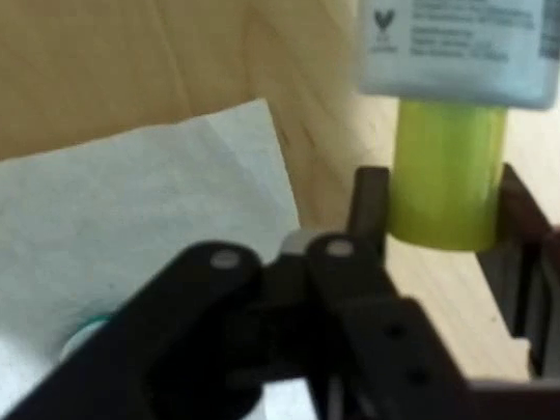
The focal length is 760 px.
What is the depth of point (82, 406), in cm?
9.0
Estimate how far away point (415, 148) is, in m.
0.154
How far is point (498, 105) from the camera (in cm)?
14.7
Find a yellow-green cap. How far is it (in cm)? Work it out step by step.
Position in the image: (451, 134)
Opposite edges: (440, 248), (453, 104)
Span in the image = √((453 - 440)² + (248 - 104)²) = 145 px
Physical span ≈ 2.9 cm
Depth = focal length × physical span / span in the image = 760 × 2.9 / 145 = 15.2 cm
